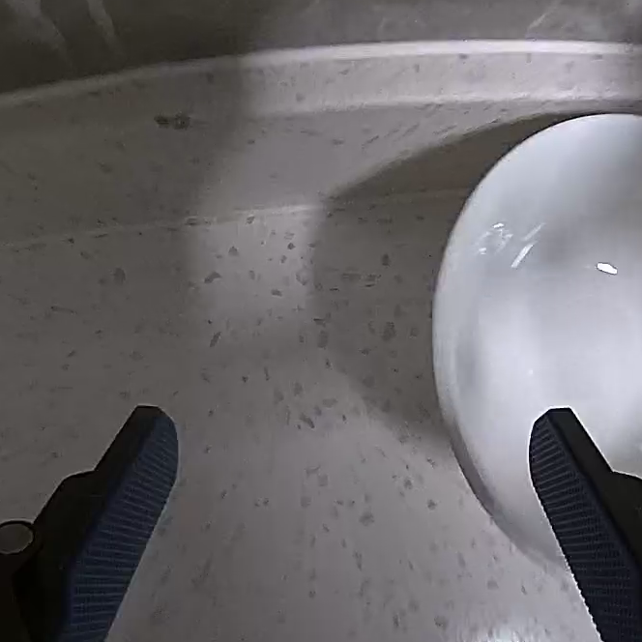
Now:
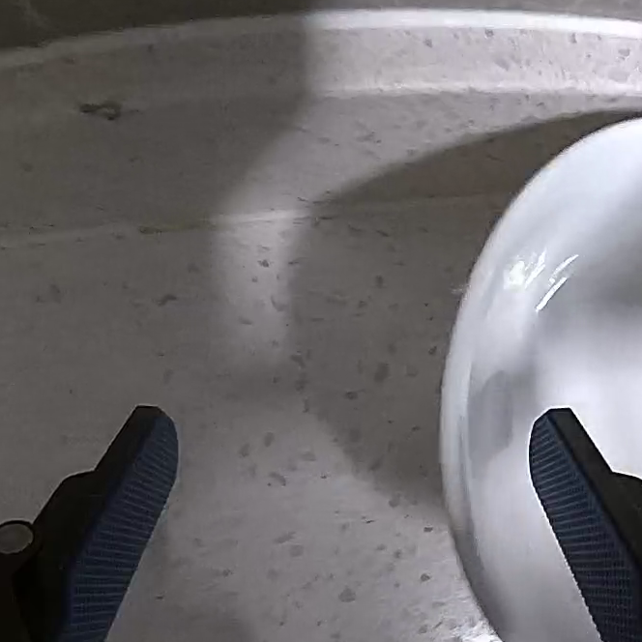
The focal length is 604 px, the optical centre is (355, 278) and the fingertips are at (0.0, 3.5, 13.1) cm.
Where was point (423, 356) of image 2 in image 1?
[423, 318]
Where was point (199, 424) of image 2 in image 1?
[241, 377]
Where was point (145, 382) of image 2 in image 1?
[196, 346]
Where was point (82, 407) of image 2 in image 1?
[143, 367]
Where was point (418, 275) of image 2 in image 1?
[416, 253]
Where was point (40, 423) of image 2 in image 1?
[106, 383]
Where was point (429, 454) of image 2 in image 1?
[430, 400]
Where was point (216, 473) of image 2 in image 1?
[254, 419]
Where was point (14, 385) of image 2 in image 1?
[83, 352]
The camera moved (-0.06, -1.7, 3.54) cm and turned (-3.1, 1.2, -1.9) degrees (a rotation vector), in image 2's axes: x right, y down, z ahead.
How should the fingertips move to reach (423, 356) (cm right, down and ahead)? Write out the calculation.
Match in image 1: (423, 318)
Lens distortion: small
With the camera's turn undone = (423, 318) rotated by (3.1, -1.2, 1.9) degrees = (409, 287)
Shift in y = 287 − 356 = -69 px
Pixels from centre = 287 − 278 = 9 px
Depth = (focal length × move down − pixels from centre × move ahead) ÷ shift = (604 × (-1.7) − 9 × 3.54) ÷ (-69) = (-1026.8 − 31.86) ÷ (-69) = -1058.66 ÷ (-69) = 15.3 cm
Right of the camera = (x − centre x) × depth ÷ focal length = (423 − 355) × 15.3 ÷ 604 = 1.7 cm
Down from the camera = (y − centre y) × depth ÷ focal length = (356 − 278) × 15.3 ÷ 604 = 2.0 cm
From the fingertips = (right, down, depth) − fingertips = (1.7, 2.0, 15.3) − (0.0, 3.5, 13.1) = (1.7, -1.5, 2.2) cm
Between the fingers? no
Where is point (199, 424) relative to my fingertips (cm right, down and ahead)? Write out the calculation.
Match in image 1: (241, 377)
Lens distortion: small
With the camera's turn undone = (241, 377) rotated by (3.1, -1.2, 1.9) degrees = (226, 340)
Shift in y = 340 − 424 = -84 px
Pixels from centre = 340 − 278 = 62 px
Depth = (focal length × move down − pixels from centre × move ahead) ÷ shift = (604 × (-1.7) − 62 × 3.54) ÷ (-84) = (-1026.8 − 219.48) ÷ (-84) = -1246.28 ÷ (-84) = 14.8 cm
Right of the camera ≈ -4.0 cm
Down from the camera ≈ 3.8 cm
From the fingertips = (right, down, depth) − fingertips = (-4.0, 3.8, 14.8) − (0.0, 3.5, 13.1) = (-4.0, 0.3, 1.7) cm
Between the fingers? no
